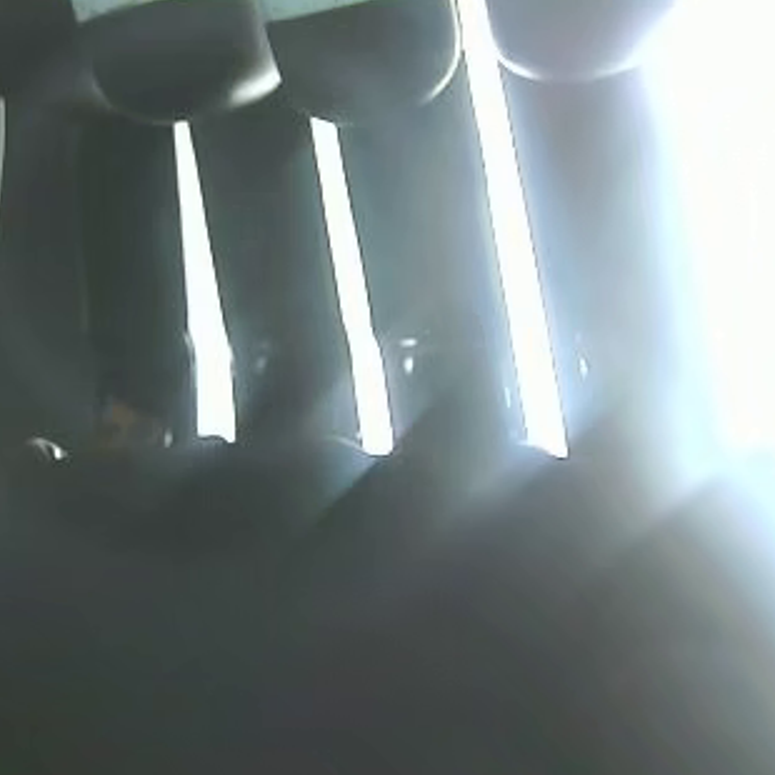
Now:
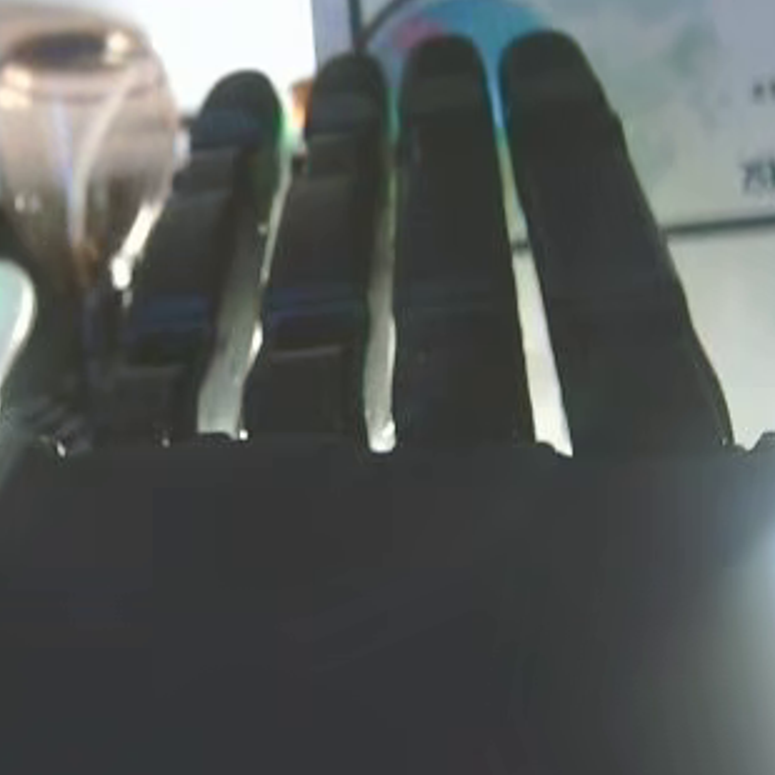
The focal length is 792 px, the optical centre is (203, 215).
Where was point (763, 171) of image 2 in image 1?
out of view
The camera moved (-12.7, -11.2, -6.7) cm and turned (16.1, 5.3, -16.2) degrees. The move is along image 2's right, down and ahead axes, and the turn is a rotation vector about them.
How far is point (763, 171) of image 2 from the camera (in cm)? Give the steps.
Match in image 1: out of view, so can't triangulate
Estimated depth ≈ 16.9 cm
